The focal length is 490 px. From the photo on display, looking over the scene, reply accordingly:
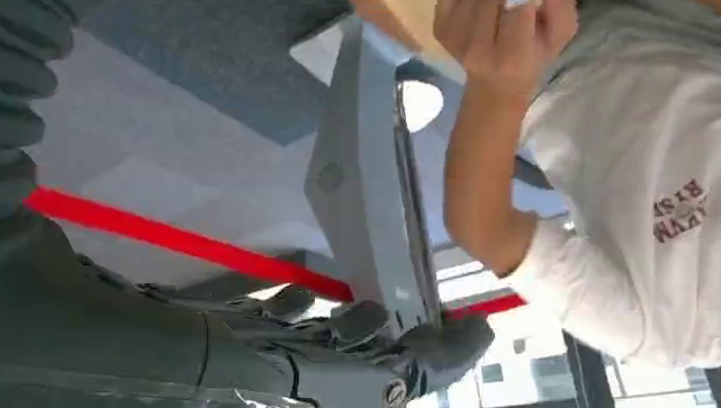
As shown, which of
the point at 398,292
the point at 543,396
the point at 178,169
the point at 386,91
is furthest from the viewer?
the point at 543,396

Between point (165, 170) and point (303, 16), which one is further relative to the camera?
point (165, 170)

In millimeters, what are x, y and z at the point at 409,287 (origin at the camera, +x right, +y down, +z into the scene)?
(127, 215, 1254)

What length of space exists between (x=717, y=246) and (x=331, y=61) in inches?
49.96

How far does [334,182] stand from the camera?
133.9 cm

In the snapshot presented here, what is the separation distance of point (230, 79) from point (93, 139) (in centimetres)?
70.0

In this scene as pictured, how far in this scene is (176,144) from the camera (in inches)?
81.34

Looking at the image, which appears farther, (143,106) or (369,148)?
(143,106)

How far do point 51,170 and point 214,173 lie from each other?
0.696 m

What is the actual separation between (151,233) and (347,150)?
0.632m

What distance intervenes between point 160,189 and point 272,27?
48.66 inches

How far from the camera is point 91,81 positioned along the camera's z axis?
5.491 ft

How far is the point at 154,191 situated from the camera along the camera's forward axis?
2.411 m

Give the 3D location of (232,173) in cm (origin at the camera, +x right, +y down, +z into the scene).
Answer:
(-61.2, -14.5, 233.1)

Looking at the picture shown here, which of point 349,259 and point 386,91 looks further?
point 386,91

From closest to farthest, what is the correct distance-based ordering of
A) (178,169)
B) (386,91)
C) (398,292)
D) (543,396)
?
1. (398,292)
2. (386,91)
3. (178,169)
4. (543,396)

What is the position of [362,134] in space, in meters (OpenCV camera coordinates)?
(0.006, -0.195, 1.367)

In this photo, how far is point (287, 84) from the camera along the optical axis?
5.805 feet

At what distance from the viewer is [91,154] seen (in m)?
2.063

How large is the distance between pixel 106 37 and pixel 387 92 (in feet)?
2.896

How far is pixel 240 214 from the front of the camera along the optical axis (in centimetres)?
273.4

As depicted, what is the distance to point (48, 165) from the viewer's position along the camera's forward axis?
2115 mm

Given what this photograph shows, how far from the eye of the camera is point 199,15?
1.445m
